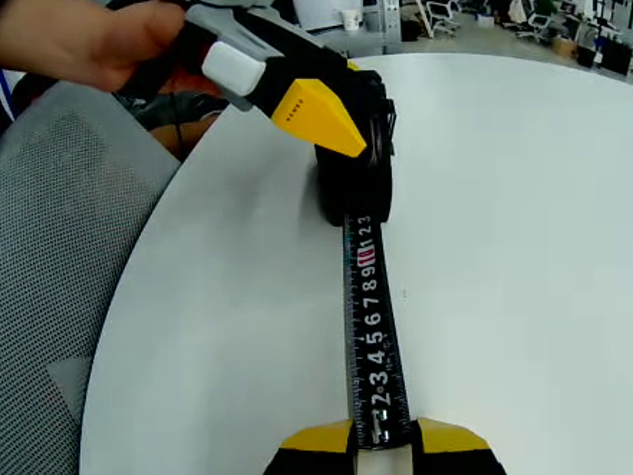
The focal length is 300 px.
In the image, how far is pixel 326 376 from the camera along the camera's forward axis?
0.138 m

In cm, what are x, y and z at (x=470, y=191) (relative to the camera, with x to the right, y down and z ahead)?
(10.7, -3.6, 19.6)

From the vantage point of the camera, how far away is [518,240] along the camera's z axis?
0.524 feet

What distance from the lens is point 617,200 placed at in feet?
0.519

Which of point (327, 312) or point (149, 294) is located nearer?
point (327, 312)

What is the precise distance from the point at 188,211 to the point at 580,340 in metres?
0.309

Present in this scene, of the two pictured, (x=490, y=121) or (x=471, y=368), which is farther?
(x=490, y=121)

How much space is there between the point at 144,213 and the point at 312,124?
0.254 metres

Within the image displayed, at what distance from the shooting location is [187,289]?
201 mm

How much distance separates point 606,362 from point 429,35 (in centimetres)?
479.3

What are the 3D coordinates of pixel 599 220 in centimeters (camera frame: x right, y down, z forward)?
(20.2, -2.1, 15.2)

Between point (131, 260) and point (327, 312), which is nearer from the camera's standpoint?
point (327, 312)

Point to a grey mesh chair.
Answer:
(6, 286)

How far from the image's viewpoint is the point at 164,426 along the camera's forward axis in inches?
5.43

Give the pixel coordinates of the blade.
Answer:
(372, 329)

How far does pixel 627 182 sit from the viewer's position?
16.7 centimetres

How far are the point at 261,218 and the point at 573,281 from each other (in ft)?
0.709

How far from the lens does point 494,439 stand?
0.095 metres

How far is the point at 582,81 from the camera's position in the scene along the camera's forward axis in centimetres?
33.3
